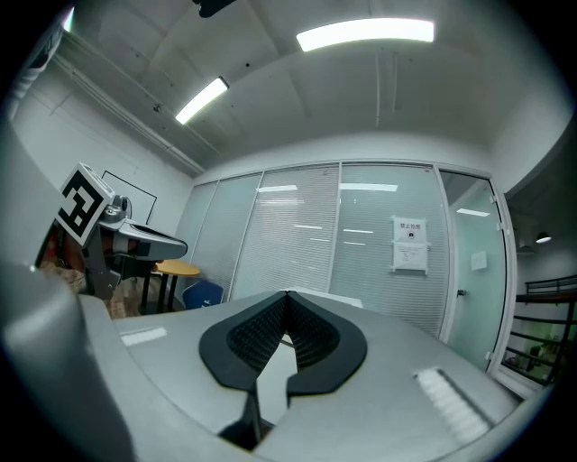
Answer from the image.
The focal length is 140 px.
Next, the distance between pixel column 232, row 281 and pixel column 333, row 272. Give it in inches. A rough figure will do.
45
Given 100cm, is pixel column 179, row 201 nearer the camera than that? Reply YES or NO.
NO.
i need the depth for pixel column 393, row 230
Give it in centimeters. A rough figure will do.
100
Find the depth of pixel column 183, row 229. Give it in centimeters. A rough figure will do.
236
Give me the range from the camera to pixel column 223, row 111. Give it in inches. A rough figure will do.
82
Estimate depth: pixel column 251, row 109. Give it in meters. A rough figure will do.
2.01
